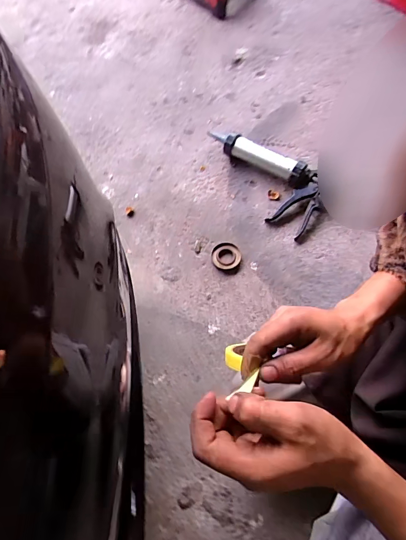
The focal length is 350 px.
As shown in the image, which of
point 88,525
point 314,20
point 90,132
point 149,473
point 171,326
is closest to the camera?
point 88,525

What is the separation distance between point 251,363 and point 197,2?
147.7cm

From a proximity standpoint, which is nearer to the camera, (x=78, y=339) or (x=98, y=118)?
(x=78, y=339)

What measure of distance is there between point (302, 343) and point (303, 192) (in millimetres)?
666

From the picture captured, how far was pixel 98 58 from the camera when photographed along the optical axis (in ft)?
4.101

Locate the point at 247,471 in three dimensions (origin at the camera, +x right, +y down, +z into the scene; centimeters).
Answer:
(3.1, 13.9, 23.9)

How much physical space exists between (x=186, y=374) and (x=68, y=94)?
3.374ft

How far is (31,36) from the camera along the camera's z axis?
53.28 inches

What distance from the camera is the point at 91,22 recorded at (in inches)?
53.30

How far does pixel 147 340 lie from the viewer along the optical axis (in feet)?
2.688

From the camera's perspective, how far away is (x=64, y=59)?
129.8cm

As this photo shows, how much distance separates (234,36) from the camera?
4.086 feet

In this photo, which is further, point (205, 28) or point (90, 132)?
point (205, 28)

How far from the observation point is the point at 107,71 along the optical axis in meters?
1.228

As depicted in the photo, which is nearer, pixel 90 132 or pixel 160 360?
pixel 160 360

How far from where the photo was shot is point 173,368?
31.12 inches

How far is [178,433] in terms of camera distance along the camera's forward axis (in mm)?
740

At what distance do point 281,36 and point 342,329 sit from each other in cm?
127.6

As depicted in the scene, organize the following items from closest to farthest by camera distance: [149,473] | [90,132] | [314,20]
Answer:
[149,473], [90,132], [314,20]

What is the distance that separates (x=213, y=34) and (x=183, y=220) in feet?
2.610

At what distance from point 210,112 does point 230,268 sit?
562mm

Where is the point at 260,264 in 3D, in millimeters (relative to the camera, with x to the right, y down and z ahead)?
(147, -14, 883)

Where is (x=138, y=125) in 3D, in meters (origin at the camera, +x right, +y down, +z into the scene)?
(-0.208, -0.468, 1.120)
